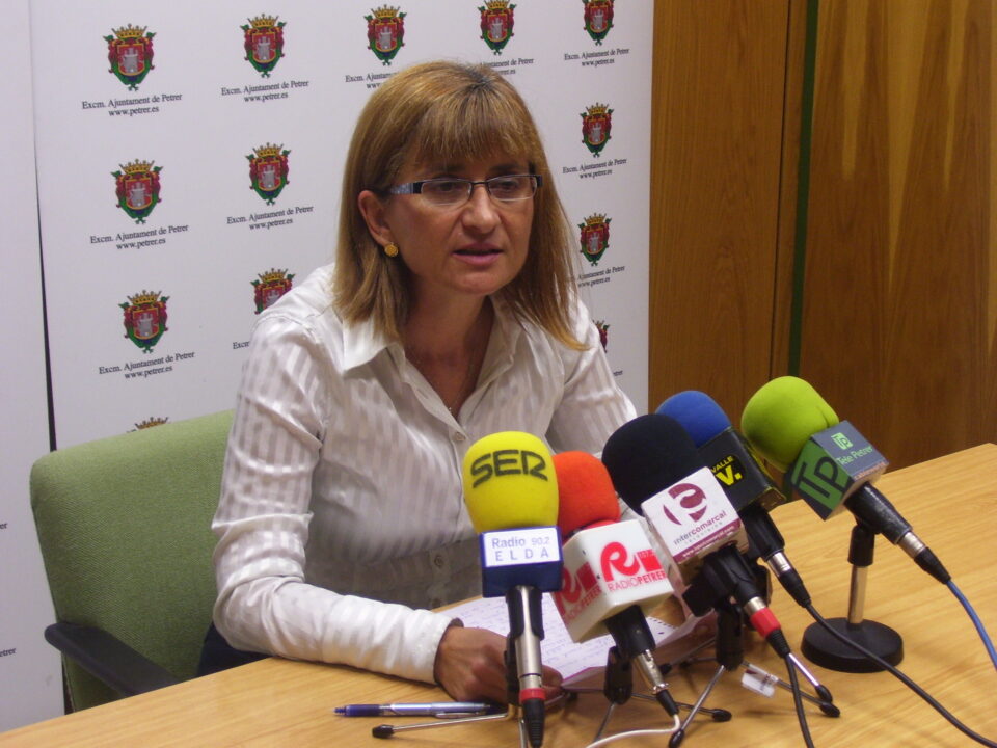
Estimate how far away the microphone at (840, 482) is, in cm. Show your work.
Edge pixels: (756, 391), (948, 585)
Actual span across the view ≈ 25.4 cm
Span in pixels = √((948 - 756)² + (585 - 391)²) = 273 px
Focal length ≈ 2010 px
Depth = focal length · actual span / span in pixels = 2010 · 25.4 / 273 = 187.0 cm
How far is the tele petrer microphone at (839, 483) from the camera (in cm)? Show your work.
Edge pixels: (754, 394), (951, 580)
Actual span across the view ≈ 25.2 cm
Span in pixels = √((951 - 754)² + (580 - 394)²) = 271 px
Depth = focal length · actual span / span in pixels = 2010 · 25.2 / 271 = 186.9 cm
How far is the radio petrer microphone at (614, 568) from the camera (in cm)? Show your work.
Edge pixels: (599, 460), (613, 704)
Actual span across the view ≈ 21.2 cm
Span in pixels = √((613 - 599)² + (704 - 460)²) = 244 px
Depth = focal length · actual span / span in pixels = 2010 · 21.2 / 244 = 174.6 cm
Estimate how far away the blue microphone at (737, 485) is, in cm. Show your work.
Edge pixels: (672, 395), (810, 604)
Actual span across the view ≈ 23.0 cm
Span in pixels = √((810 - 672)² + (604 - 395)²) = 250 px
Depth = focal length · actual span / span in pixels = 2010 · 23.0 / 250 = 184.9 cm
